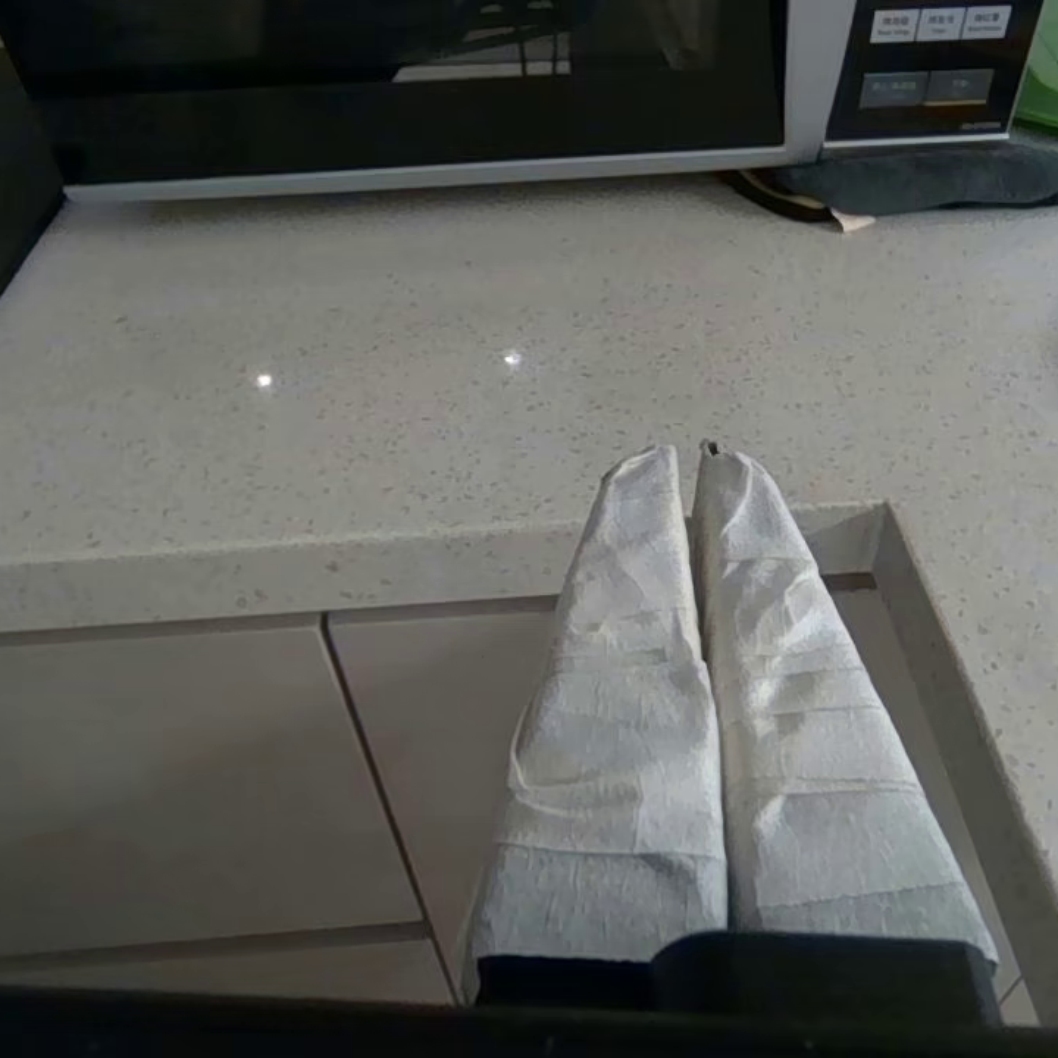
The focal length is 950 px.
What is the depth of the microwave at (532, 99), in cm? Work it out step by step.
Real span: about 48.3 cm
Endpoints: (33, 99), (1016, 99)
Span in pixels = 1016 - 33 = 983 px
Distance from the camera = focal length * real span / span in pixels = 950 * 48.3 / 983 = 46.7 cm
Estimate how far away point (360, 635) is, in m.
0.381
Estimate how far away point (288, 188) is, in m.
0.477
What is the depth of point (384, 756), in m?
0.443
